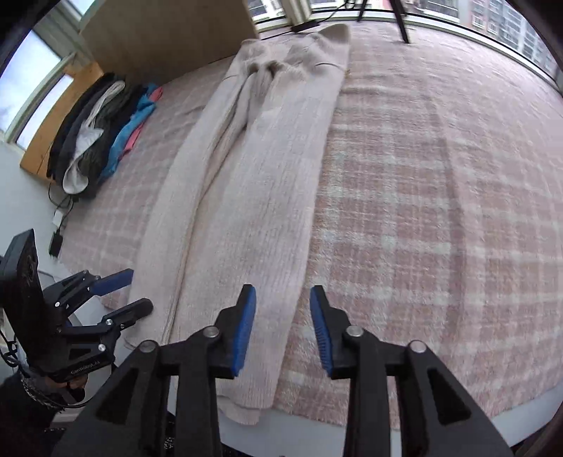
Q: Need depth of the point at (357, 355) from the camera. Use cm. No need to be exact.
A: 6 cm
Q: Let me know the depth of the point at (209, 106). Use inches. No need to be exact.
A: 10 in
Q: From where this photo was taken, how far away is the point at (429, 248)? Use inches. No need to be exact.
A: 5 in
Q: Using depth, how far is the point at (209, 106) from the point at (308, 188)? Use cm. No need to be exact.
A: 21 cm
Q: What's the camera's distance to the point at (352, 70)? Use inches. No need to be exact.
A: 8 in
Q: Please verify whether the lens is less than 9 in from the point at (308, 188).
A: Yes
